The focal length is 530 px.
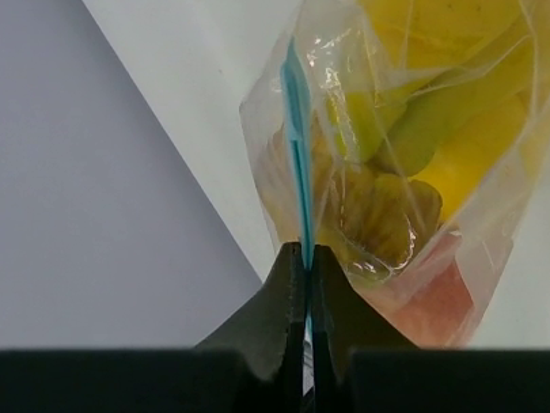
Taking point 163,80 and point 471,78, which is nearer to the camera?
point 471,78

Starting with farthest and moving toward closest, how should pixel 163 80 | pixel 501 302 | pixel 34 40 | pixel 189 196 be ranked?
1. pixel 189 196
2. pixel 34 40
3. pixel 163 80
4. pixel 501 302

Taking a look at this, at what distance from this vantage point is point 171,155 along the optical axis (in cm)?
76.8

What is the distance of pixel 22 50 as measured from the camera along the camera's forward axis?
0.66m

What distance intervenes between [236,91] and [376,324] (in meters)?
0.41

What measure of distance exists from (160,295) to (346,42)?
677 millimetres

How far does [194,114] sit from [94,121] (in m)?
0.20

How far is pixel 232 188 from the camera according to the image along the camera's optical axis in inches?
25.08

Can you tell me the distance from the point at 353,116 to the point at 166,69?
0.46 meters

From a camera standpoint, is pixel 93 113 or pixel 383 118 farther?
pixel 93 113

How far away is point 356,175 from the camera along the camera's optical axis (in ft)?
0.49

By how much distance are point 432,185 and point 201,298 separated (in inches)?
26.97

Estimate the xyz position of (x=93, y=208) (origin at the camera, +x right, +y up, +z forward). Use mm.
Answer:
(-239, -2, 722)

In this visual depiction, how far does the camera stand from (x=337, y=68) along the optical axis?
0.15m

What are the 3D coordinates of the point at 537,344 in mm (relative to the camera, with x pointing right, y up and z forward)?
(181, -95, 357)

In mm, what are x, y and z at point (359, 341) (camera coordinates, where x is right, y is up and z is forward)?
(13, -20, 80)

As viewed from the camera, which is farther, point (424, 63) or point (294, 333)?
point (424, 63)

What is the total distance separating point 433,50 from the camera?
0.16m

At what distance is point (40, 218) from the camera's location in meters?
0.69

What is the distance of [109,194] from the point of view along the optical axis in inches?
28.81

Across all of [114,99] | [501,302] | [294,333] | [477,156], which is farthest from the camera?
[114,99]

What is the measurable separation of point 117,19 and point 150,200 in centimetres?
25.9

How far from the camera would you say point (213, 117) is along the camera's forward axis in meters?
0.55
